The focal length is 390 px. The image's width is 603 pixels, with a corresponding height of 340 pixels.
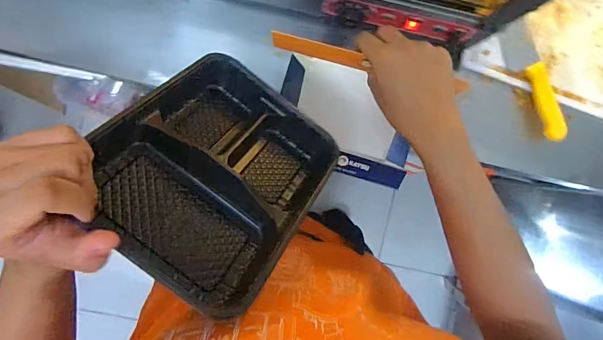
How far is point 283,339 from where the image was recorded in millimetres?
260

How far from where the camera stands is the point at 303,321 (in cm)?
28.6

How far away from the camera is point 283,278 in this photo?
1.103ft

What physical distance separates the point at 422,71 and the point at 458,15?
0.838ft

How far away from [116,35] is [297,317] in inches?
27.13

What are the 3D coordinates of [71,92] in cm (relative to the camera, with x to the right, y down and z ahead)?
(-61.8, -20.8, 105.4)

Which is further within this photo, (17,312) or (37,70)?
(37,70)

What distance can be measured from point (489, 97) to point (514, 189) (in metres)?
0.718

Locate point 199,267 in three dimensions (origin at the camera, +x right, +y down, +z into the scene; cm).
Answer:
(-7.8, 7.4, 29.9)

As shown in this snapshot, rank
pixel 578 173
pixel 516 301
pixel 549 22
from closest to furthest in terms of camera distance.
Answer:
pixel 516 301 < pixel 549 22 < pixel 578 173

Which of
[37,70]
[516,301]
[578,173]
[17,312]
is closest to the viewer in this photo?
[17,312]

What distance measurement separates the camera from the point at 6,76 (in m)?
1.279

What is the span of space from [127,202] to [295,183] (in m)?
0.155

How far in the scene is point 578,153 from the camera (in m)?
0.736

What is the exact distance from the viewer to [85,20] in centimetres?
73.5

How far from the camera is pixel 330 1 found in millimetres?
588

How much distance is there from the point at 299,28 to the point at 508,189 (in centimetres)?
96.4

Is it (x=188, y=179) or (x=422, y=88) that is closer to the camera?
(x=188, y=179)

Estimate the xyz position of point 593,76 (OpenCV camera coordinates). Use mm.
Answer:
(508, -163, 683)

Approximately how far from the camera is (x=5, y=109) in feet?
4.743

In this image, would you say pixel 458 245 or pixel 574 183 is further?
pixel 574 183

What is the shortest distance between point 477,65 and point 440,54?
0.359 metres

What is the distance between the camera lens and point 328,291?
1.104 feet
